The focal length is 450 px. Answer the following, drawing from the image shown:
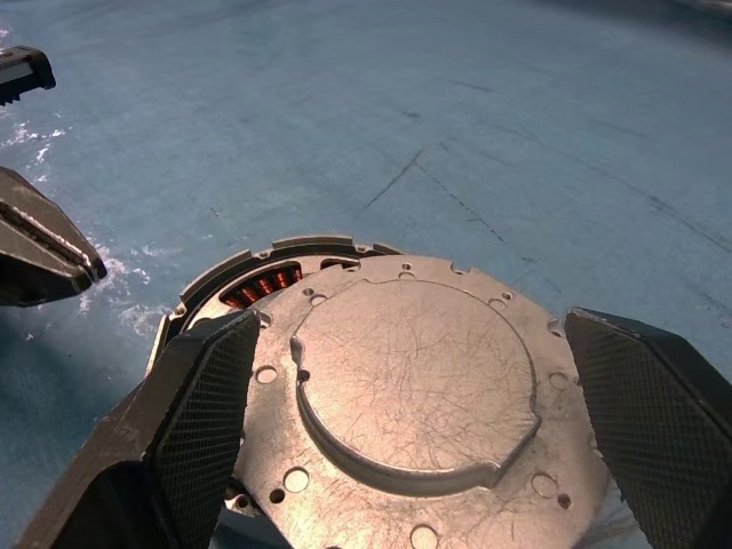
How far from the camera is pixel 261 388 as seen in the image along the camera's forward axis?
10.2cm

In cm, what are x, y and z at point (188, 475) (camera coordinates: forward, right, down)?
(6.6, -2.6, 3.0)

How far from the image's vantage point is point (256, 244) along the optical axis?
0.20m

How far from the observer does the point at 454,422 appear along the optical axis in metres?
0.09

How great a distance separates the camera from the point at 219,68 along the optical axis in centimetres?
34.1

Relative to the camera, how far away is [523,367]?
0.10m

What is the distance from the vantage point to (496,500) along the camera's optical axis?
82 millimetres

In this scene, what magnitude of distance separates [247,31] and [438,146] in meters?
0.25

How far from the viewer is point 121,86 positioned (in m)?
0.32

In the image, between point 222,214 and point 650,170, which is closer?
point 222,214

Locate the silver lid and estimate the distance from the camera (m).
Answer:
(411,389), 0.094 m

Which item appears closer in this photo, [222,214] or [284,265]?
[284,265]

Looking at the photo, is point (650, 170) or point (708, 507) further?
point (650, 170)

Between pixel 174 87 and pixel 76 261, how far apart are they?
0.26 m

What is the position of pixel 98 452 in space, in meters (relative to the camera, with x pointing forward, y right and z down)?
(0.057, -0.034, 0.023)

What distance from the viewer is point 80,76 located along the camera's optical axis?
0.33 meters

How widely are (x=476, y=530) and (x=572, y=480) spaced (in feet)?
0.07

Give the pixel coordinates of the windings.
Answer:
(257, 287)

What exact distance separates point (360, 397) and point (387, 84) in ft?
0.92
